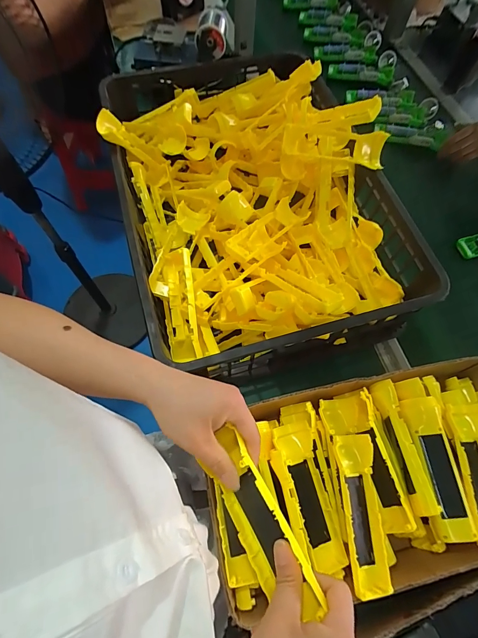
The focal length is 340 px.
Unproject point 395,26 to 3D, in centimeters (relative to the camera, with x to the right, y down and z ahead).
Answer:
(47.0, -87.9, 101.3)

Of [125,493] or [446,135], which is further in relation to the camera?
[446,135]

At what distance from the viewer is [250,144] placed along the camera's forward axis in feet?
2.09

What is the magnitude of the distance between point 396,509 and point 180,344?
34.5 cm

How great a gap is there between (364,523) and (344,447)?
0.09 metres

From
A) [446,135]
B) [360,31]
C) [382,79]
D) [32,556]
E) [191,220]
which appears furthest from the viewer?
[360,31]

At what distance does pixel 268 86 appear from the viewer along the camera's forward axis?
2.177 feet

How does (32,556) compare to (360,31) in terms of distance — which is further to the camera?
(360,31)

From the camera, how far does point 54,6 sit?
3.414 ft

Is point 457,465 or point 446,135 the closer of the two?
point 457,465

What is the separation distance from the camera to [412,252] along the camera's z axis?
20.36 inches

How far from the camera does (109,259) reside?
1.65m

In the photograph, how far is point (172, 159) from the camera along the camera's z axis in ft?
2.14

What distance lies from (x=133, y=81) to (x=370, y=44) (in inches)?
30.19

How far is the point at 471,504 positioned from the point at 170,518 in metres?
0.37

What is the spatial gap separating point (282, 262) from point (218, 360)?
0.21 metres

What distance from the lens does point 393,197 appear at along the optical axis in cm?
53.7

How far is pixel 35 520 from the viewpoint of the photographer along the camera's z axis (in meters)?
0.17

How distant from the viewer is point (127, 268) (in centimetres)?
168.0

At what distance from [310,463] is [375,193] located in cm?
45.2

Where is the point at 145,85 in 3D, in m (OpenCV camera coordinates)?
(-0.183, -0.454, 0.656)

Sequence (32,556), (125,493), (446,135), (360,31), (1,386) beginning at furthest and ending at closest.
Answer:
1. (360,31)
2. (446,135)
3. (125,493)
4. (1,386)
5. (32,556)

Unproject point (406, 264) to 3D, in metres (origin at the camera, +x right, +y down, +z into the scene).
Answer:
(0.267, -0.086, 0.537)
